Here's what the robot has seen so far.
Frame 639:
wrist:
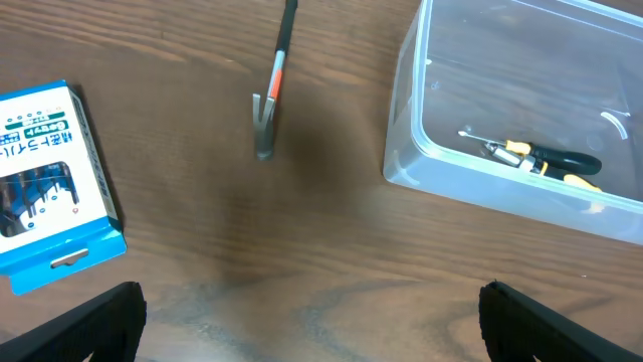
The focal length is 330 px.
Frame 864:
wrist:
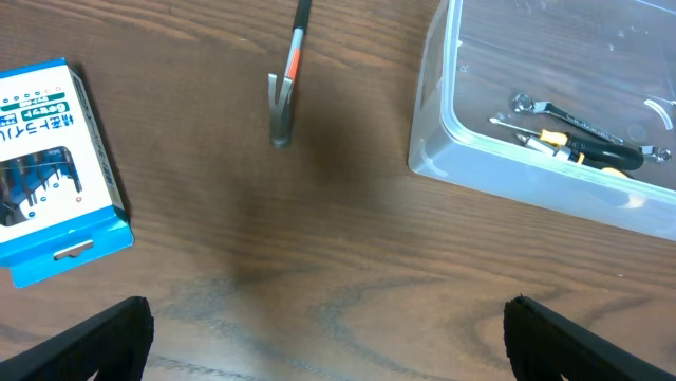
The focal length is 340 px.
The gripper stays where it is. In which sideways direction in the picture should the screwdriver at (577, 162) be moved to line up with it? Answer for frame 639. Left.
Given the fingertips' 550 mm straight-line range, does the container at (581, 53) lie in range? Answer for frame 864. Yes.
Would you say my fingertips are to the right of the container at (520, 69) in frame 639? No.
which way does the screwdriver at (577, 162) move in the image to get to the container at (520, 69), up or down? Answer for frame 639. Up.
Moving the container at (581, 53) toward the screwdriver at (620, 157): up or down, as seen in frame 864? Down.
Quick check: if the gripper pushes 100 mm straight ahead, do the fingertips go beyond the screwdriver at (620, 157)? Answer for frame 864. No.
